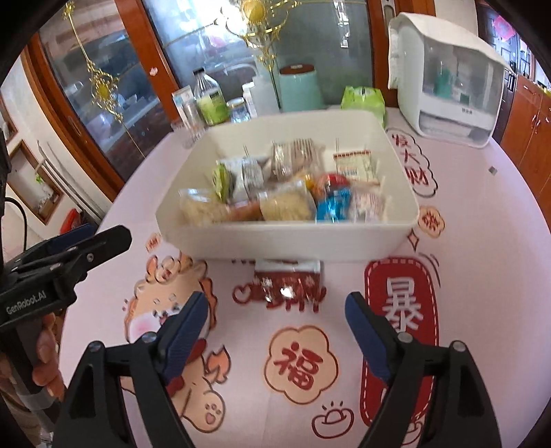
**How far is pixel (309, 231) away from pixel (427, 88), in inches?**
about 15.9 inches

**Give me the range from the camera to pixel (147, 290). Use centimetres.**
about 29.1 centimetres

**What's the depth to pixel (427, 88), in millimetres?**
about 258 millimetres

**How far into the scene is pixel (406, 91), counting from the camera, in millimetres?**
about 331 millimetres

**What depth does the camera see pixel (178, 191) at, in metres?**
about 0.291 metres

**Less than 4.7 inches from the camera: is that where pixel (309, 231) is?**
nope

